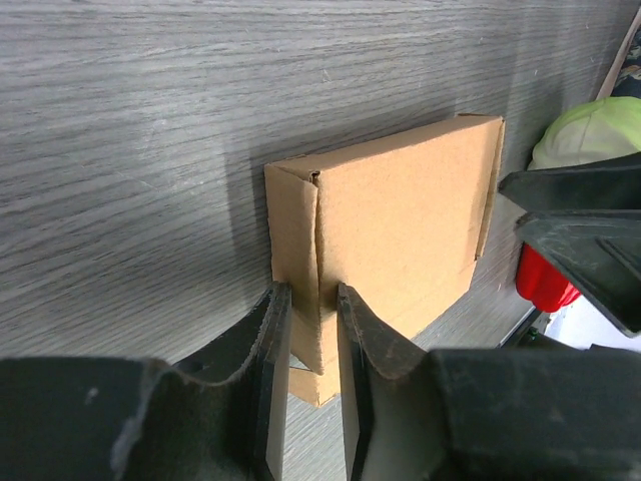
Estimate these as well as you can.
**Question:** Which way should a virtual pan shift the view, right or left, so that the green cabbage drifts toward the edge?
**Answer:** left

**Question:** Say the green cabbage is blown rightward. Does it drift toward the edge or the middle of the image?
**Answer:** the edge

